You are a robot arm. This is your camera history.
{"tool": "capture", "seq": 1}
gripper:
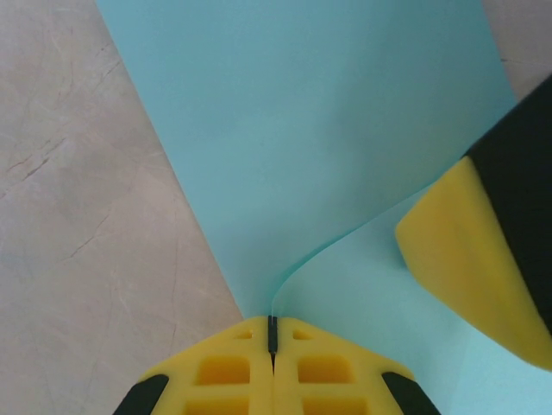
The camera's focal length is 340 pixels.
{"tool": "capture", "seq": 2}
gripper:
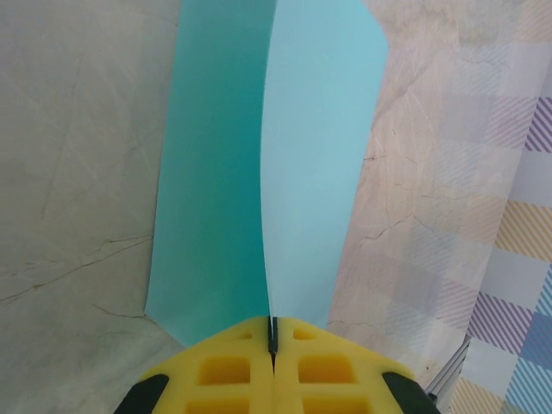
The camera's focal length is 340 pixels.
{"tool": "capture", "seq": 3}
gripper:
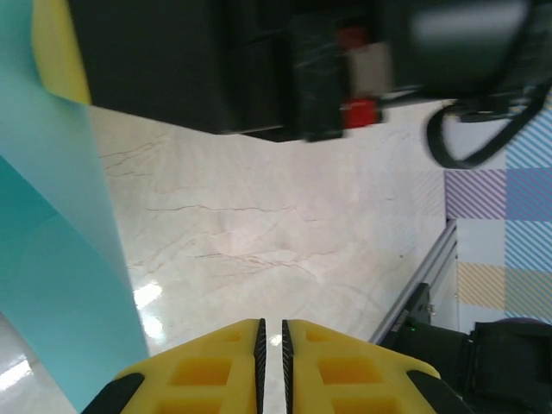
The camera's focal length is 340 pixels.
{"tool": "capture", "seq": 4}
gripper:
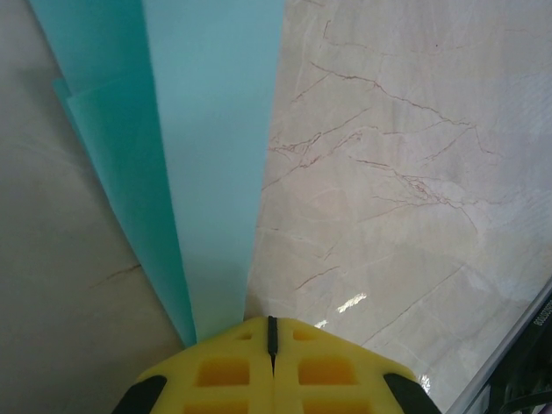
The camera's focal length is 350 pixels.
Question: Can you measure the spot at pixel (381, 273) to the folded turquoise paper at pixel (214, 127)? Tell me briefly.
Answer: Around 8.7 centimeters.

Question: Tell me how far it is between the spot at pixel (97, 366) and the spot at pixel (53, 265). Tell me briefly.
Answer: 2.3 centimeters

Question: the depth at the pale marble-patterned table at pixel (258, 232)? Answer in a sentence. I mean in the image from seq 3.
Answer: Its depth is about 19.4 centimeters.

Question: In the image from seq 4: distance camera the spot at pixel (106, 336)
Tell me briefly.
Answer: 6.7 centimeters.

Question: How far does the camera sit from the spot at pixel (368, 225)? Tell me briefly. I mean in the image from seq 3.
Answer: Close to 31.1 centimeters.

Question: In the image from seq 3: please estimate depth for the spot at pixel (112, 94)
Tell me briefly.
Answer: Approximately 7.9 centimeters.

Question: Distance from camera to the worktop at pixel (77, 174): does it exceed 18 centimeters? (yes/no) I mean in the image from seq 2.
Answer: No.

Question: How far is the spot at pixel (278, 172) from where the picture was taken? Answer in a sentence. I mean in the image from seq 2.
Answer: The spot at pixel (278, 172) sits about 12.0 centimeters away.

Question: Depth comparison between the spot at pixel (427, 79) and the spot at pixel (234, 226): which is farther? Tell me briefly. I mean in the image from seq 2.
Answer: the spot at pixel (427, 79)

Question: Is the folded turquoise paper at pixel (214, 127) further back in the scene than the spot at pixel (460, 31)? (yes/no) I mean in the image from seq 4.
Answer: No.

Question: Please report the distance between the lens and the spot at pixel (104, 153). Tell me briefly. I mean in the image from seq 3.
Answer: Looks like 12.5 centimeters.

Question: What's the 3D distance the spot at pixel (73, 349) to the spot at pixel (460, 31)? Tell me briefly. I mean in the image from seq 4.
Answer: About 16.0 centimeters, straight-line.

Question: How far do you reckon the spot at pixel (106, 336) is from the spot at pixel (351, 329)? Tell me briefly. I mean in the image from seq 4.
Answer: Approximately 8.3 centimeters.

